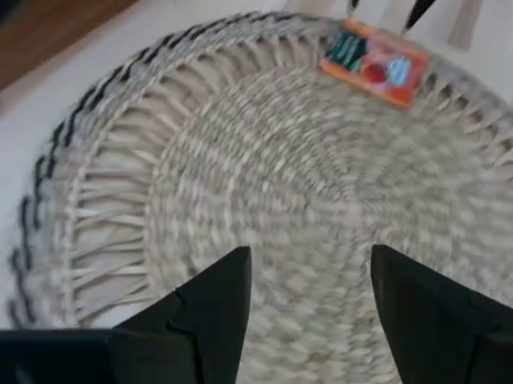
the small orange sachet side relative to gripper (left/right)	right
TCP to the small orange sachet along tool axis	207 mm
